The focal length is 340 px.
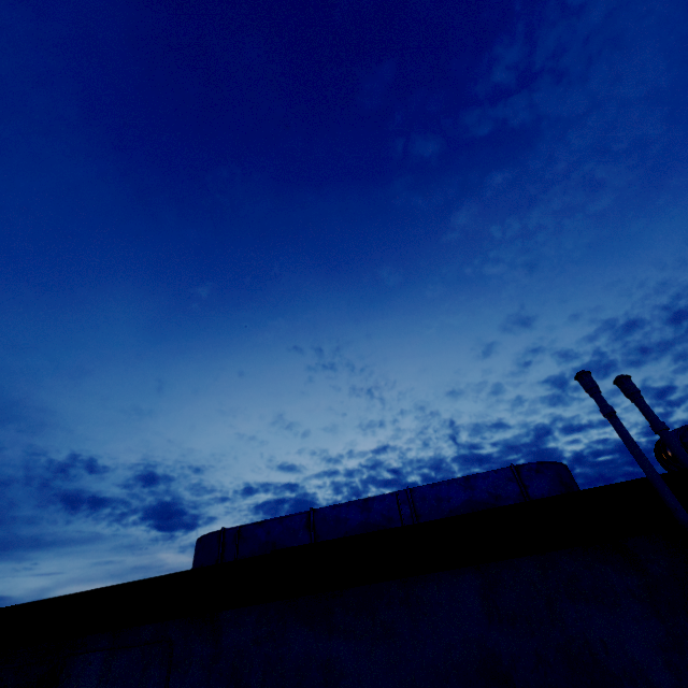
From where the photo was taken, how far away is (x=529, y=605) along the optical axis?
1.87m

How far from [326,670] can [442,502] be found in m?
1.66

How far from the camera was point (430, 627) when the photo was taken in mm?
1930

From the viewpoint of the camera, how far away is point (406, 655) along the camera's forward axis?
189cm

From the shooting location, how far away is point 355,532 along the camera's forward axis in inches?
128

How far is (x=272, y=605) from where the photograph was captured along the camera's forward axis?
7.27 feet

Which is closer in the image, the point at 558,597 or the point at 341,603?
the point at 558,597

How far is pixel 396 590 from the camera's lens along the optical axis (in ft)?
6.81

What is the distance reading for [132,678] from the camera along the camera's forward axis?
2189 millimetres

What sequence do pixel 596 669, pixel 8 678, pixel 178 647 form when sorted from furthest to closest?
pixel 8 678 → pixel 178 647 → pixel 596 669

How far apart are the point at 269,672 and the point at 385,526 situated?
58.1 inches

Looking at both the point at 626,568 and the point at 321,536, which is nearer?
the point at 626,568

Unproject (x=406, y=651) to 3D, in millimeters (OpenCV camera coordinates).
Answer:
(347, 1697, 1896)

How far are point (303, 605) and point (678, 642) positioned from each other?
194 cm

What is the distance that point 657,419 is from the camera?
2.12 meters

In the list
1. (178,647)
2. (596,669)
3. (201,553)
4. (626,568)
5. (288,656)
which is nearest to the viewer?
(596,669)

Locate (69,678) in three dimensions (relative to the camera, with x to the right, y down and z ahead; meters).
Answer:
(-1.83, 2.23, 2.29)

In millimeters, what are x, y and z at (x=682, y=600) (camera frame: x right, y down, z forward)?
(1689, 1281, 1719)

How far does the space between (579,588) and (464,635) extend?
2.20 ft

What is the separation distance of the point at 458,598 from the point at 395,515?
1.30 meters

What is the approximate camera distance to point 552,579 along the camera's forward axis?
1.90m

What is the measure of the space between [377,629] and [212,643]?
1.08m

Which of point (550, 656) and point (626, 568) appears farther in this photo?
point (626, 568)
